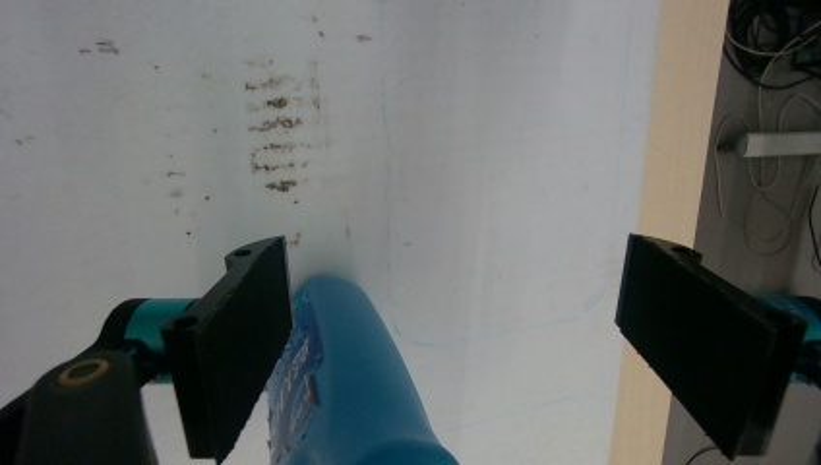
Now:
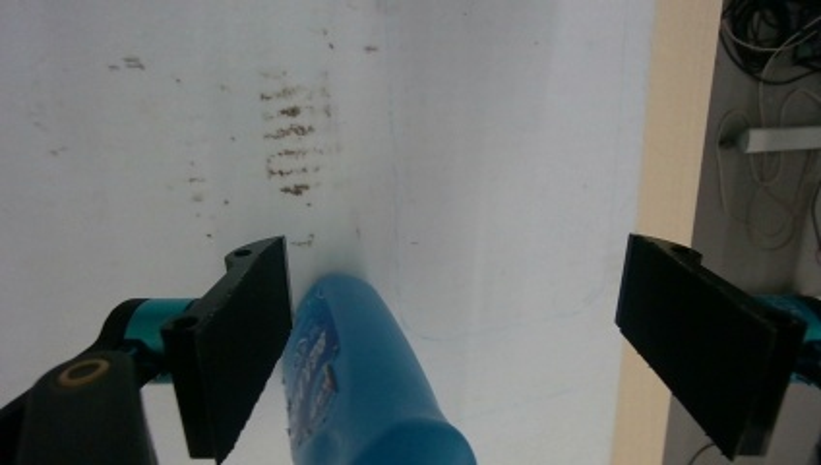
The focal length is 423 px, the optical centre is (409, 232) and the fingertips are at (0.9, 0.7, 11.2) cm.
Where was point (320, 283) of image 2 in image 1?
[307, 285]
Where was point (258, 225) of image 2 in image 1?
[241, 223]
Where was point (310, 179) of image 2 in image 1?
[298, 174]
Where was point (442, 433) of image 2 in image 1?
[430, 455]
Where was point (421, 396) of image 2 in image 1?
[409, 412]
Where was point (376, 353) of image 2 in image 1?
[364, 363]
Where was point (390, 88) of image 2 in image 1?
[383, 79]
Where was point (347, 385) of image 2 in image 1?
[329, 400]
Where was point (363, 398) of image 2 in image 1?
[347, 413]
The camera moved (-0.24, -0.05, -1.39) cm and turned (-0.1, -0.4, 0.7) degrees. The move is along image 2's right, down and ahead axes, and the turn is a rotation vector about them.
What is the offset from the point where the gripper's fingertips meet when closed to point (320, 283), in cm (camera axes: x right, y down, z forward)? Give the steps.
Same point in image 1: (307, 285)
Lens distortion: small
Corrected for the turn = (307, 285) rotated by (0.1, 0.4, -0.7) degrees = (311, 285)
Shift in x = 311 - 320 = -9 px, too small to triangulate
Depth by eye ~ 25.9 cm
Right of the camera = (x - centre x) * depth / focal length = (320 - 409) * 25.9 / 423 = -5.4 cm
Down from the camera = (y - centre y) * depth / focal length = (283 - 232) * 25.9 / 423 = 3.1 cm
From the fingertips = (right, down, depth) - fingertips = (-5.4, 3.1, 25.9) - (0.9, 0.7, 11.2) = (-6.3, 2.4, 14.7) cm
If I closed now, would that point be between the fingertips? no
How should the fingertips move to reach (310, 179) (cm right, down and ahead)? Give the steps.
Same point in image 1: (298, 174)
Lens distortion: small
Corrected for the turn = (298, 174) rotated by (0.1, 0.4, -0.7) degrees = (300, 175)
Shift in x = 300 - 310 = -10 px
Pixels from centre = 300 - 409 = -109 px
Depth = (focal length * move right - pixels from centre * move ahead) / shift = (423 * (-0.24) - (-109) * (-1.39)) / (-10) = (-101.52 - 151.51) / (-10) = -253.03 / (-10) = 25.3 cm
Right of the camera = (x - centre x) * depth / focal length = (310 - 409) * 25.3 / 423 = -5.9 cm
Down from the camera = (y - centre y) * depth / focal length = (179 - 232) * 25.3 / 423 = -3.2 cm
From the fingertips = (right, down, depth) - fingertips = (-5.9, -3.2, 25.3) - (0.9, 0.7, 11.2) = (-6.8, -3.9, 14.1) cm
If I closed now, would that point be between the fingertips? no
